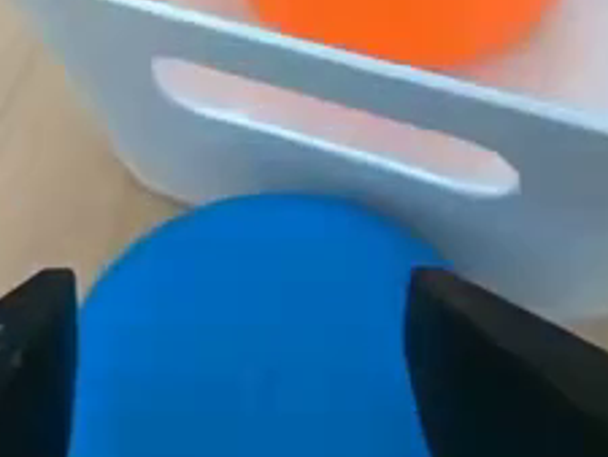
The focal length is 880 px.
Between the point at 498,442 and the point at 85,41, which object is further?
the point at 85,41

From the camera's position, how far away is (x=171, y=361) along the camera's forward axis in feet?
0.439

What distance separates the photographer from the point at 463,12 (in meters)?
0.176

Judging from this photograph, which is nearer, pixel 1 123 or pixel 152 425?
pixel 152 425

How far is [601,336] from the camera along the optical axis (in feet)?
0.595

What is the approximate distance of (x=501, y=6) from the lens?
18.1 cm

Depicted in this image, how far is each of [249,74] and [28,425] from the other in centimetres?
6.6

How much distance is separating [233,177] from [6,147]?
0.066 m

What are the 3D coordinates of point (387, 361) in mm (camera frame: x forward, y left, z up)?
(134, -12, -19)

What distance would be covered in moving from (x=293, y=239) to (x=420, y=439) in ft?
0.123

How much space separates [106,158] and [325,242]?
0.077m

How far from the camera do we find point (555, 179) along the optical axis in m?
0.127

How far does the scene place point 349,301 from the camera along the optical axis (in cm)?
13.9

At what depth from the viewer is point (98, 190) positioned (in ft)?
0.646

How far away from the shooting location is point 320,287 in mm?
141

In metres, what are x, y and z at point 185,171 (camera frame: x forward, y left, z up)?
(0.179, 0.025, 0.012)

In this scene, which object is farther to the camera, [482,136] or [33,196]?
[33,196]
